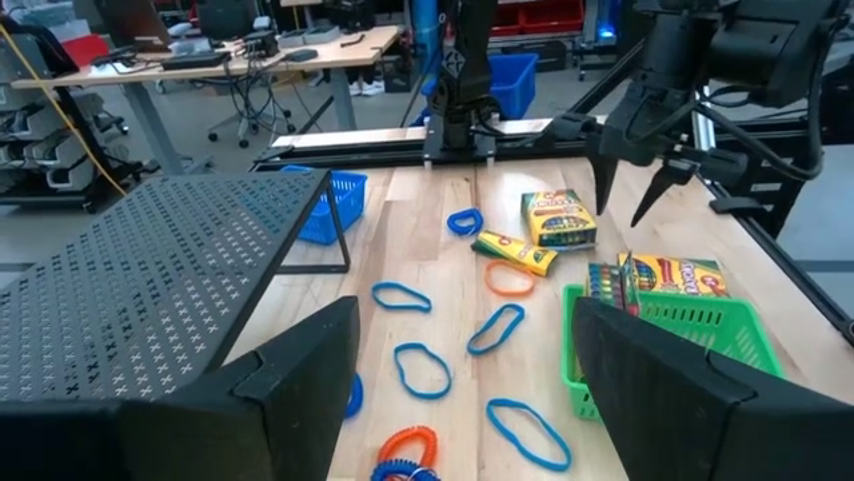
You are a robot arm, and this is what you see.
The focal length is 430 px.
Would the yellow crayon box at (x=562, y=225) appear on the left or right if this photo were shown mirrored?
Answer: left
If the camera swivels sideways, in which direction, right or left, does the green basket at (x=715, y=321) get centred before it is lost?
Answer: right
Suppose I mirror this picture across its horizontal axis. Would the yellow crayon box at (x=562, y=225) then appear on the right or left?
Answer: right
